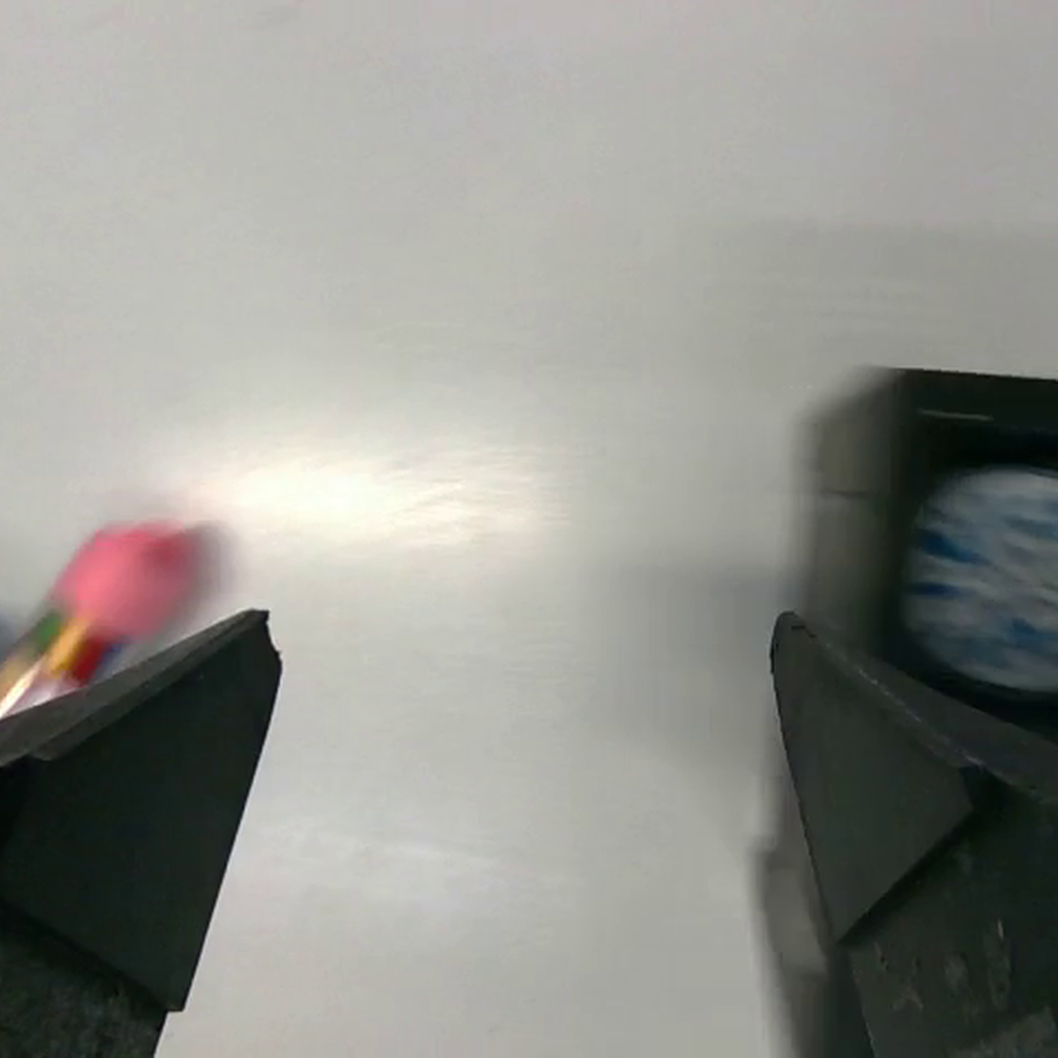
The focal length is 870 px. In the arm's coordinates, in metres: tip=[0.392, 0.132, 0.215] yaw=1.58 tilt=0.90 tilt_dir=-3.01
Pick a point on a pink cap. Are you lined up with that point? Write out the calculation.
Pink cap: pixel (126, 583)
Where the gripper would land if lowered vertically: (624, 582)
Offset right in the image: about -0.190 m
Offset up in the image: about 0.000 m
Image right, in the arm's axes = (cos(yaw), sin(yaw)) = (cos(1.58), sin(1.58)) = (-0.009, 1.000)
Image up, in the arm's axes = (-sin(yaw), cos(yaw)) = (-1.000, -0.009)
Move = offset right * image right + offset up * image up = -0.190 * (-0.009, 1.000) + 0.000 * (-1.000, -0.009) = (0.002, -0.190) m
Goal = tip + move = (0.392, 0.132) + (0.002, -0.190) = (0.394, -0.058) m
Distance to move = sqrt(0.002^2 + (-0.190)^2) = 0.190 m
Lined up (within 0.02 m)? 0.190 >= 0.02, so no
